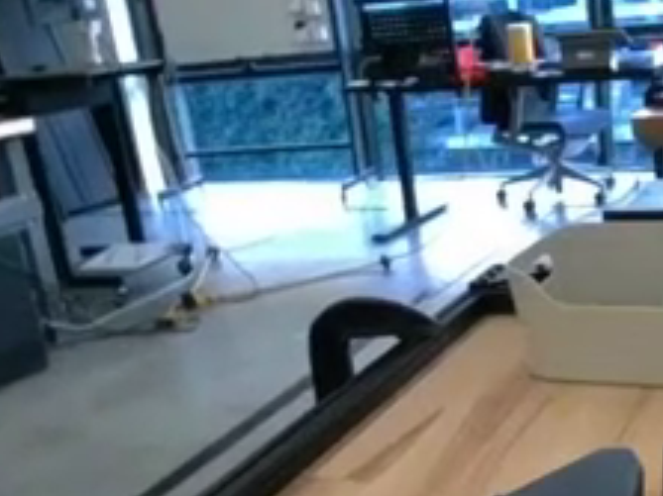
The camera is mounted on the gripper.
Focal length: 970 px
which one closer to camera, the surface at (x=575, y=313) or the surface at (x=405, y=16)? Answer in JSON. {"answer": "surface at (x=575, y=313)"}
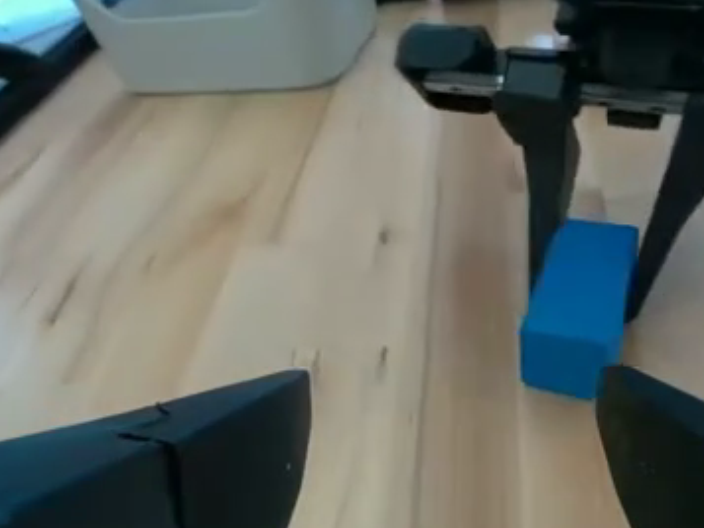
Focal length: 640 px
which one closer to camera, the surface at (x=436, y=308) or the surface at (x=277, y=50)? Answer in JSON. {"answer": "surface at (x=436, y=308)"}
